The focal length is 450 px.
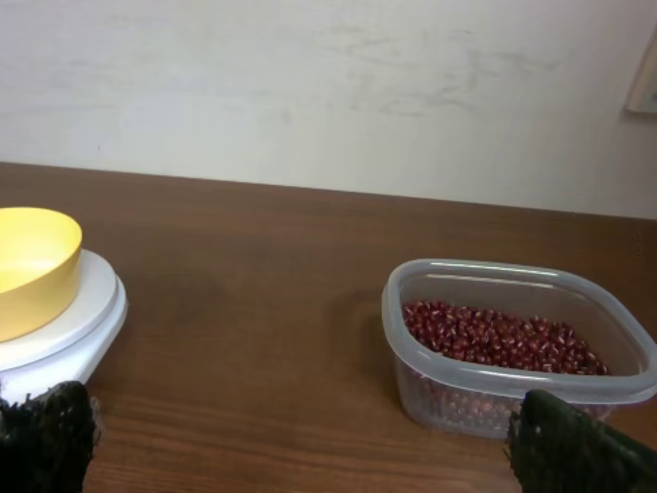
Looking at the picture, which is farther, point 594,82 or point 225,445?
point 594,82

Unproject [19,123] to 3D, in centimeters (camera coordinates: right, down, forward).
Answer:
(-43.3, -17.2, 59.8)

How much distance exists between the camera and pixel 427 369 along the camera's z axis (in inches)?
9.76

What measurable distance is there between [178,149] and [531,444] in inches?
23.56

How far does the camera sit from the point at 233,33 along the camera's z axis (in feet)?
1.739

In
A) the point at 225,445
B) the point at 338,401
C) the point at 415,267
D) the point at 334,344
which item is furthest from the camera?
the point at 334,344

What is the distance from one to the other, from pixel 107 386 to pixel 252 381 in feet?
0.329

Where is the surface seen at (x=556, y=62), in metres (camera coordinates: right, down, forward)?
(0.267, -0.216, 0.530)

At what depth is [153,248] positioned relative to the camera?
1.513 ft

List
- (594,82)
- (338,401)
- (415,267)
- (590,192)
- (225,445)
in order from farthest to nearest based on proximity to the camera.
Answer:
1. (590,192)
2. (594,82)
3. (415,267)
4. (338,401)
5. (225,445)

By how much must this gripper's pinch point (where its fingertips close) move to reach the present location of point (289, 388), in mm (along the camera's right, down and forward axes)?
(-23, 66, 221)

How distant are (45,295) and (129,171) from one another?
394mm

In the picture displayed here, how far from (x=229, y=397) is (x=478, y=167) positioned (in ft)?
1.471

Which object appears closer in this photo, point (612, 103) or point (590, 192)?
point (612, 103)

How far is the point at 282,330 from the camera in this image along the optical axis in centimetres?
36.7

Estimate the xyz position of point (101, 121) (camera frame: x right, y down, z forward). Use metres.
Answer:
(-0.310, -0.172, 0.592)

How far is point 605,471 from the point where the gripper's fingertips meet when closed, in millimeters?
53

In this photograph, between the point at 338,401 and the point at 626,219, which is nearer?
the point at 338,401

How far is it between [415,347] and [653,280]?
1.232 feet

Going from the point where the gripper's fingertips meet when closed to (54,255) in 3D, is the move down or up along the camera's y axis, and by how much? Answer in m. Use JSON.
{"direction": "up", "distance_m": 0.028}

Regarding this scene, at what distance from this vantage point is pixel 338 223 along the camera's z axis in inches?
21.26

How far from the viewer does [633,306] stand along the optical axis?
43.9 centimetres

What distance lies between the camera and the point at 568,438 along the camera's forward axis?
0.259 feet

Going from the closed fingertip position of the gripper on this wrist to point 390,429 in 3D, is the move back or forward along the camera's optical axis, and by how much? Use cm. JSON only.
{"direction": "forward", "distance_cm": 19.9}

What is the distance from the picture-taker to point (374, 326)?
382mm

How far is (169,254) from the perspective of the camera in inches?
17.83

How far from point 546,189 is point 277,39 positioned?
40.2 centimetres
